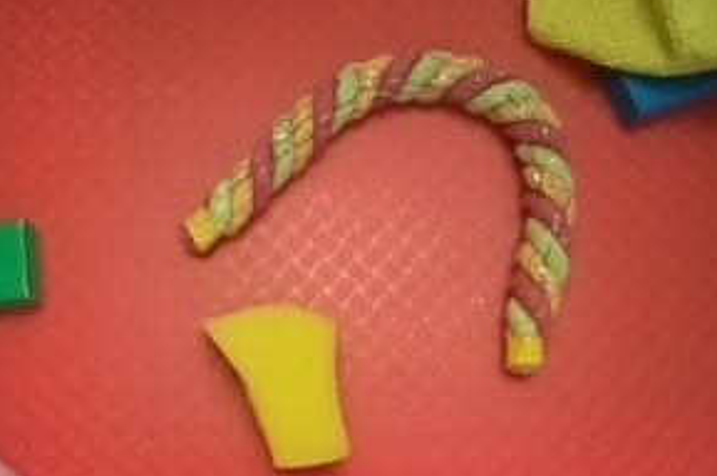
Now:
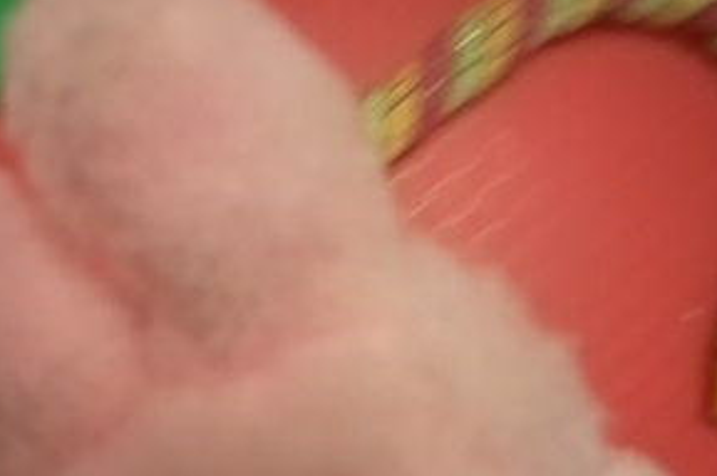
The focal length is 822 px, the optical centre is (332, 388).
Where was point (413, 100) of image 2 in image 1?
[248, 182]
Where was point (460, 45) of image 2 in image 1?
[276, 140]
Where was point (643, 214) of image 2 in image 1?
[432, 235]
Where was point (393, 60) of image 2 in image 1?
[232, 160]
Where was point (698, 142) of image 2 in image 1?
[466, 178]
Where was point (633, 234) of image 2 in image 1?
[427, 250]
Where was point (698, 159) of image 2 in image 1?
[468, 191]
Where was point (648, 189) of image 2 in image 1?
[433, 217]
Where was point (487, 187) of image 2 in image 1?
[315, 233]
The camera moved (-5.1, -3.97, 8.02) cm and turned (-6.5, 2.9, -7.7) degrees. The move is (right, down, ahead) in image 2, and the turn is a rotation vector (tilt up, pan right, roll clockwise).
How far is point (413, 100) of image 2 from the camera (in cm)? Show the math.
In image 1: (248, 182)
Lens distortion: small
With the camera's turn undone = (248, 182) rotated by (6.5, -2.9, 7.7) degrees = (238, 65)
Disparity in x = 238 - 413 = -175 px
Pixels from centre = 238 - 332 = -94 px
Depth = (focal length · move right - pixels from centre · move ahead) / disparity = (822 · (-5.1) - (-94) · 8.02) / (-175) = (-4192.2 - (-753.88)) / (-175) = -3438.32 / (-175) = 19.6 cm
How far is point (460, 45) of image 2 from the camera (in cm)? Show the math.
In image 1: (276, 140)
Lens distortion: small
With the camera's turn undone = (276, 140) rotated by (6.5, -2.9, 7.7) degrees = (273, 25)
Disparity in x = 273 - 460 = -187 px
Pixels from centre = 273 - 332 = -59 px
Depth = (focal length · move right - pixels from centre · move ahead) / disparity = (822 · (-5.1) - (-59) · 8.02) / (-187) = (-4192.2 - (-473.18)) / (-187) = -3719.02 / (-187) = 19.9 cm
